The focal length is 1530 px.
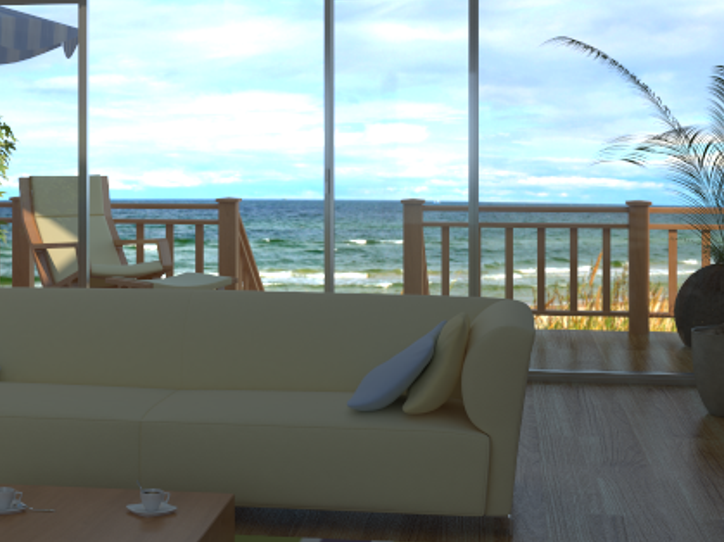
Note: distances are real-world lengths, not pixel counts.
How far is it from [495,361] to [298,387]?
0.93m

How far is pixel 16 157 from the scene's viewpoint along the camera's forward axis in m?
8.06

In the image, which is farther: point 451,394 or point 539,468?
point 539,468

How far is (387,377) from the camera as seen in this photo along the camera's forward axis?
484cm

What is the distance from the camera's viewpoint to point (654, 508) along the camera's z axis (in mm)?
5213

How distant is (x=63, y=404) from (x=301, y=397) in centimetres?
78

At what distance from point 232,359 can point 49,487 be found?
1.16m

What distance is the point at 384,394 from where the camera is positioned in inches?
189

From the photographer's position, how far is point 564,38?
7692mm

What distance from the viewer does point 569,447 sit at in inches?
243

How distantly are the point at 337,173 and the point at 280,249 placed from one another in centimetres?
674

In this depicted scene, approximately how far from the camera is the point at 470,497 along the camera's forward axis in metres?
4.75

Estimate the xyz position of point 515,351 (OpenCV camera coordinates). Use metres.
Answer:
(0.46, 0.24, 4.74)

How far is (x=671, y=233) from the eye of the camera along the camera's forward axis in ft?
25.4

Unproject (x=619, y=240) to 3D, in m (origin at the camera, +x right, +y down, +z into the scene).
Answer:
(1.27, -0.16, 7.75)

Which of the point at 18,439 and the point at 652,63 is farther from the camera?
the point at 652,63

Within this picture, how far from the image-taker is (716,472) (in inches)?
228

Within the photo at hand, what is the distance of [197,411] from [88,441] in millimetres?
355

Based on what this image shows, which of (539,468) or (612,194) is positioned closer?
(539,468)

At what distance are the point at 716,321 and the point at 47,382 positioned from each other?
3643mm

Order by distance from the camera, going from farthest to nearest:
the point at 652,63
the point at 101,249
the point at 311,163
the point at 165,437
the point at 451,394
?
1. the point at 311,163
2. the point at 101,249
3. the point at 652,63
4. the point at 451,394
5. the point at 165,437

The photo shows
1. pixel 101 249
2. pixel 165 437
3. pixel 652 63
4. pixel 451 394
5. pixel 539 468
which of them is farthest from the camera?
pixel 101 249

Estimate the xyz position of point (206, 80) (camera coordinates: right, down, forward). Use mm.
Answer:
(-1470, -1805, 14375)
